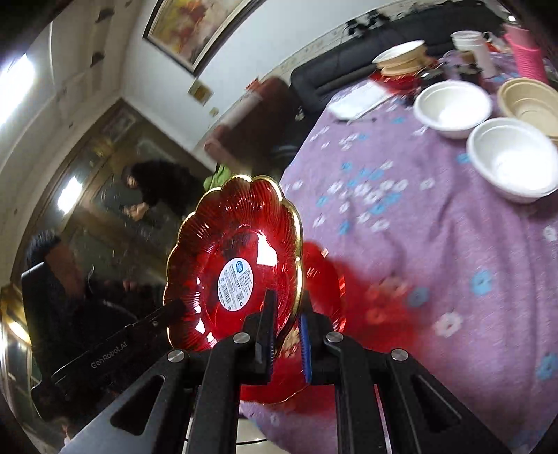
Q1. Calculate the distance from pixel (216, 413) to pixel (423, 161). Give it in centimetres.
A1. 33.9

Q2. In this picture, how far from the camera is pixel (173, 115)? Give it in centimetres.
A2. 241.5

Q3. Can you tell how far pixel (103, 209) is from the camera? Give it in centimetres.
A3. 213.2

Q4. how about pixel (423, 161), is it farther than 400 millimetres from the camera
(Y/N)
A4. N

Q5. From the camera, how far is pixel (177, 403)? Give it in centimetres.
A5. 4.8

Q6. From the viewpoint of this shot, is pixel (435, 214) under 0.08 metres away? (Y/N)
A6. N

